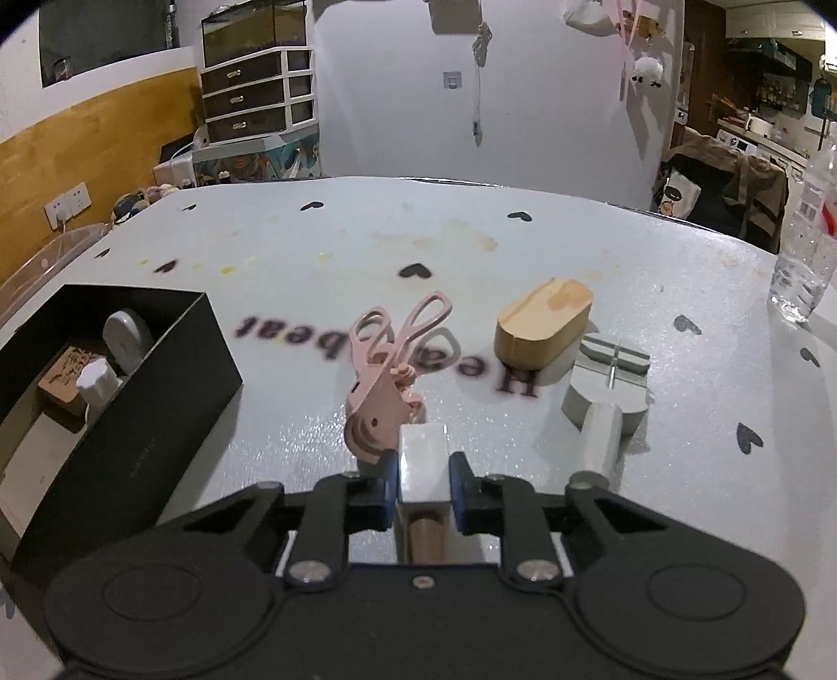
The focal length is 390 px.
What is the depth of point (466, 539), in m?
0.157
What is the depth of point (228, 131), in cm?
95.7
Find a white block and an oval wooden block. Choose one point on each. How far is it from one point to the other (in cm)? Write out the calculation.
White block: pixel (423, 455), depth ≈ 14.0 cm
Oval wooden block: pixel (545, 326), depth ≈ 22.5 cm
Difference in the image plane ≈ 9.1 cm
Depth difference = 22.5 - 14.0 = 8.5 cm
Straight-line distance = √(difference in the image plane² + depth difference²) = √(9.1² + 8.5²) = 12.5 cm
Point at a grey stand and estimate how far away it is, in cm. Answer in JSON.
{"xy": [607, 398], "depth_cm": 18.6}
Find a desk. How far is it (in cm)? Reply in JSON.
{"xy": [366, 250], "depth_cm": 34.8}
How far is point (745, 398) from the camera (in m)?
0.205
